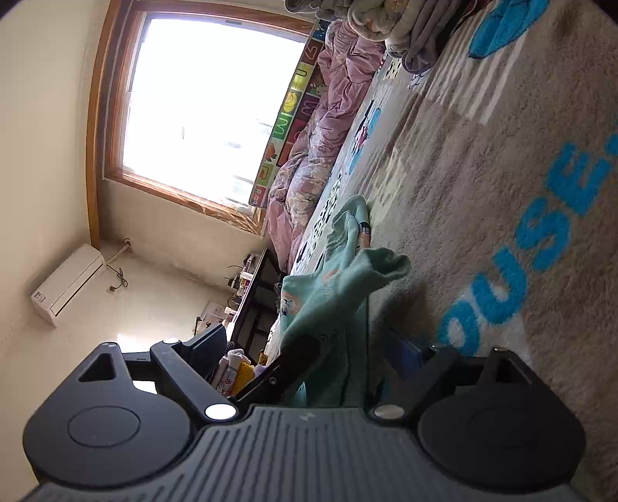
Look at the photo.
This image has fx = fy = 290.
Which is nearer to the camera, would you say: point (181, 159) or point (353, 63)?
point (353, 63)
how far away is point (417, 107) from the camera in this shot
Roughly is fine. Say it as you would aloud.
one foot
which one closer to camera, point (233, 291) or point (261, 239)?
point (261, 239)
Nearer to camera: point (88, 312), or point (255, 30)?
point (255, 30)
Now find how far point (88, 312) is from point (417, 107). Roughly is fine. Say it as you would aloud.
eight feet
